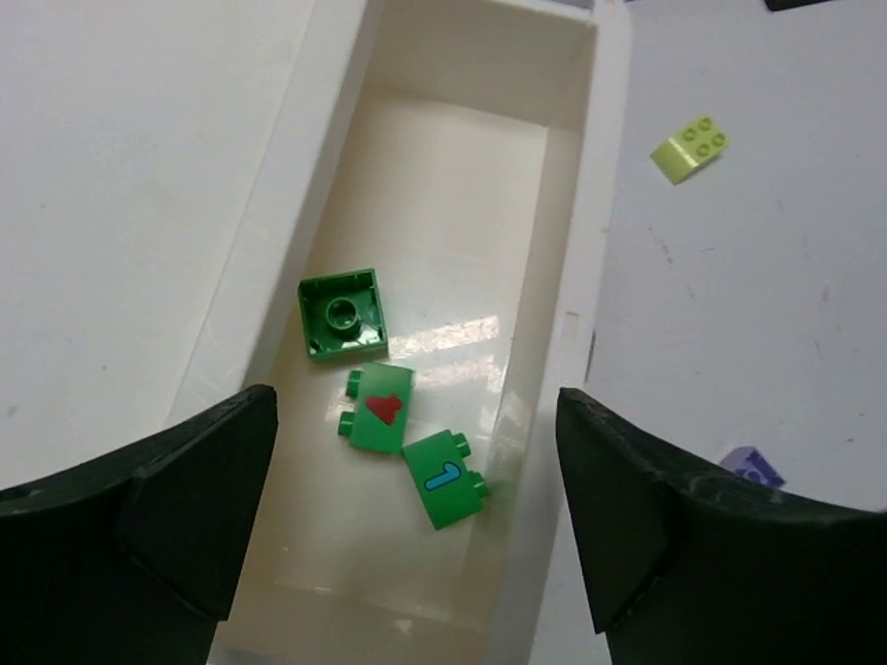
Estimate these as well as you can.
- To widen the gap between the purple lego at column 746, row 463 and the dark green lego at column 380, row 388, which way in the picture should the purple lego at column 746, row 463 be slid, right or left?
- right
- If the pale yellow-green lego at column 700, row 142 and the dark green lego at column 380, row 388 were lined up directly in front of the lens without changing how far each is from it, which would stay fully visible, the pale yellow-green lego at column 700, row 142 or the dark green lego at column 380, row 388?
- the dark green lego
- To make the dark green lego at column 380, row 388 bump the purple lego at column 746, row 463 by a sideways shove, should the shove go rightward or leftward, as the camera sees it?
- rightward
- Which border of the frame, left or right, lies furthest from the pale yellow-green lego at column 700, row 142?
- left
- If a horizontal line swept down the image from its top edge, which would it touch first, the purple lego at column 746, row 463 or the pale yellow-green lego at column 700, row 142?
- the pale yellow-green lego
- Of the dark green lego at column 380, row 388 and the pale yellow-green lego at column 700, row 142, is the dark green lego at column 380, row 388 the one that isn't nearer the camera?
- no
